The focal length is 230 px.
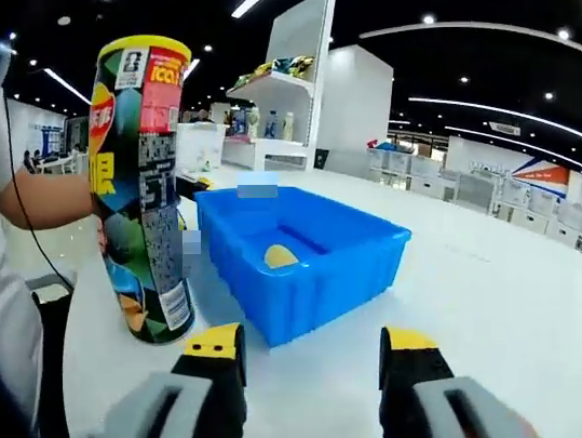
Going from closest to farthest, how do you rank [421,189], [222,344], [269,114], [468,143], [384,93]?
[222,344], [269,114], [421,189], [384,93], [468,143]

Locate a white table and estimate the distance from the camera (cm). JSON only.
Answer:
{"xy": [477, 315], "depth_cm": 17.4}

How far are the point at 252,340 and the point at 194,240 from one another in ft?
0.680

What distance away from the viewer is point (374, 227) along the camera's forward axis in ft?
0.808

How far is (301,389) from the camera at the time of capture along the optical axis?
119 mm

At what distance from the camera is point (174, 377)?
0.054 meters

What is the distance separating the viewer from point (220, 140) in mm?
1119

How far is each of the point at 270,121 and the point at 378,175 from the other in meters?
1.778

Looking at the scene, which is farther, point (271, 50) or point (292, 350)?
point (271, 50)

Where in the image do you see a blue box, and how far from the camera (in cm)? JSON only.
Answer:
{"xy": [315, 271], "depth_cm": 13.7}

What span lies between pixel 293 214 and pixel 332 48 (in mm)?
3665

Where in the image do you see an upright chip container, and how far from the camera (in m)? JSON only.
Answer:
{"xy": [140, 185], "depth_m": 0.107}

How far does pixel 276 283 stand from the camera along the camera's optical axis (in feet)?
0.413

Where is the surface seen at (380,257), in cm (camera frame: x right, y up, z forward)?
(7.6, -3.4, 18.2)

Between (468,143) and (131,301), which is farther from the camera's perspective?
(468,143)

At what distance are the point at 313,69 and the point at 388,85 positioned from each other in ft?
8.953

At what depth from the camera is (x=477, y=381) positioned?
9.7 centimetres

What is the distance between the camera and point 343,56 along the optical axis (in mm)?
2580

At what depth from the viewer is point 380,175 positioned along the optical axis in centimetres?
269.4

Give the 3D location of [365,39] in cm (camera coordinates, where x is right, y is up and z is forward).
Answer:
(108.2, 285.7, 262.6)
